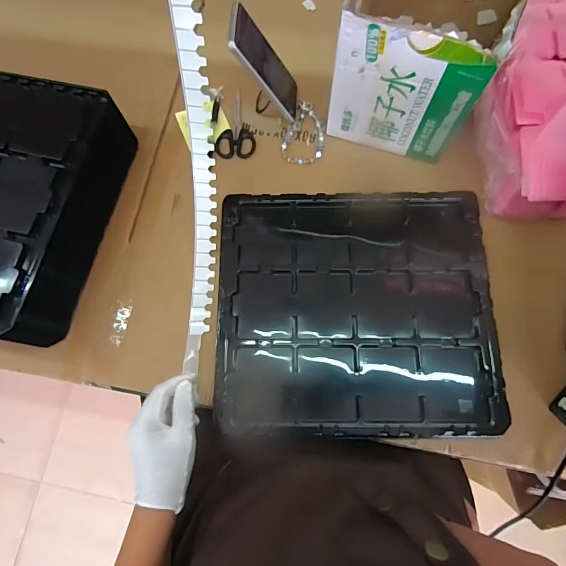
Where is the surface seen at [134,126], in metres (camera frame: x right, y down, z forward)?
(-0.243, -0.256, 0.615)

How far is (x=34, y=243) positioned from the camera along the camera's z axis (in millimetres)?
464

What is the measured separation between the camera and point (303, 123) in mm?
610

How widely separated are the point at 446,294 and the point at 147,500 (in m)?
0.441

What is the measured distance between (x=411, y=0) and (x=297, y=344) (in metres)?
0.490

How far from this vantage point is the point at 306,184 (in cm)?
57.2

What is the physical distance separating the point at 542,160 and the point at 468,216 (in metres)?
0.110

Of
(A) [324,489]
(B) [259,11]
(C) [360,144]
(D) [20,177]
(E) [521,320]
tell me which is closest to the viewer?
(A) [324,489]

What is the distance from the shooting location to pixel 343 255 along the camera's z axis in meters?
0.545

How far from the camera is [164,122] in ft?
2.048

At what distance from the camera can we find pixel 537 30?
51.4 cm

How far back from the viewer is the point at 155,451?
1.259 ft

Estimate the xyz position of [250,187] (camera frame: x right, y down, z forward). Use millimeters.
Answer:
(-49, -144, 571)

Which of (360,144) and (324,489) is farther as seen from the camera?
(360,144)

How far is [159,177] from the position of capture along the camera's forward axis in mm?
599

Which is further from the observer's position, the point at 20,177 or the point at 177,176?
the point at 177,176

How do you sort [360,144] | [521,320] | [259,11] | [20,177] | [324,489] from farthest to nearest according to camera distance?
1. [259,11]
2. [360,144]
3. [521,320]
4. [20,177]
5. [324,489]

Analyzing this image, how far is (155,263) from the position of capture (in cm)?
55.8

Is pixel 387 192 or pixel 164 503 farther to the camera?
pixel 387 192

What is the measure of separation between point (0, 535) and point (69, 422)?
577mm

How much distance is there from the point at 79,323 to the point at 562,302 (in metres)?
0.678

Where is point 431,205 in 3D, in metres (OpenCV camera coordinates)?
(0.215, -0.112, 0.545)

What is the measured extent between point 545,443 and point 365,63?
0.526m
